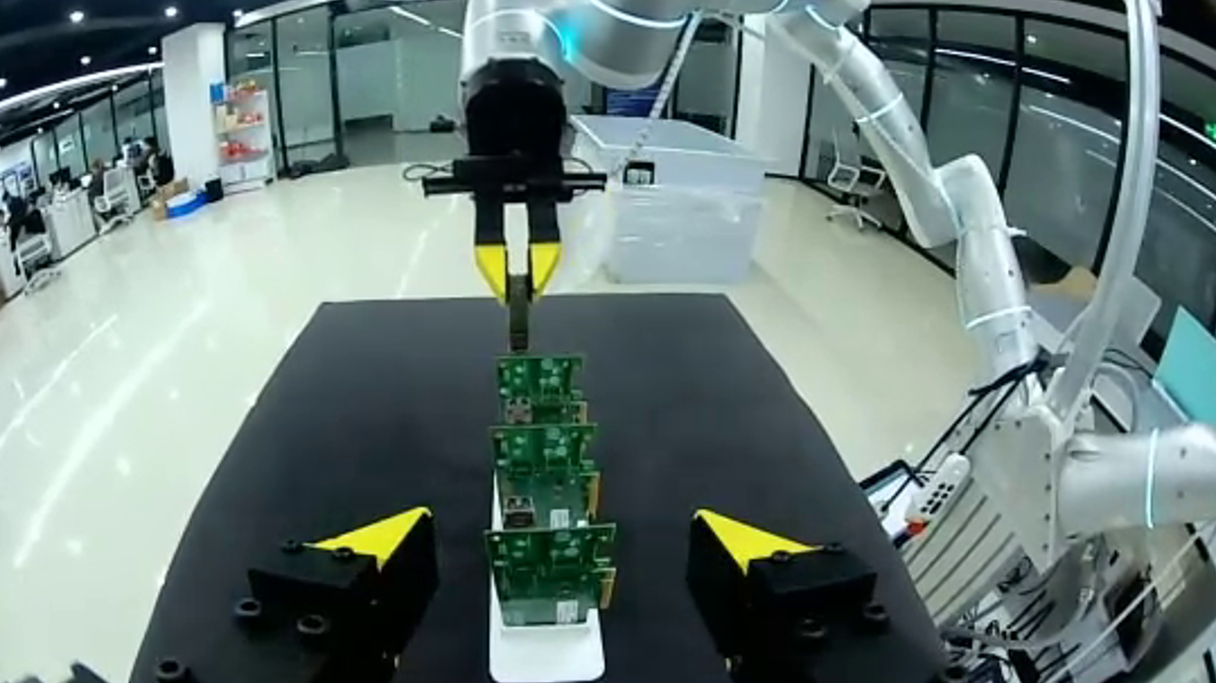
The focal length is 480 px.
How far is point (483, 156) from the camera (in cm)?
32.6
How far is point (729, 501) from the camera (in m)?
0.419
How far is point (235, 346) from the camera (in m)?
1.979
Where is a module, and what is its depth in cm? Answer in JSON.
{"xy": [553, 564], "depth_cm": 23.6}
